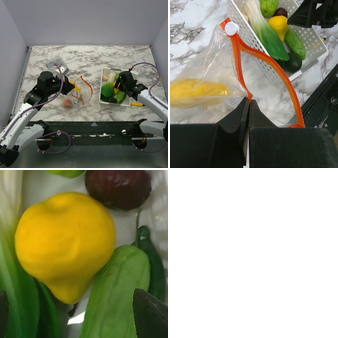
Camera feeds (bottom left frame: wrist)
**Question:** From the camera, how far is the lemon @ [62, 236]?
**Answer:** 0.171 m

**Question:** Is the width of the lemon @ [62, 236] above 0.09 m?
**Answer:** no

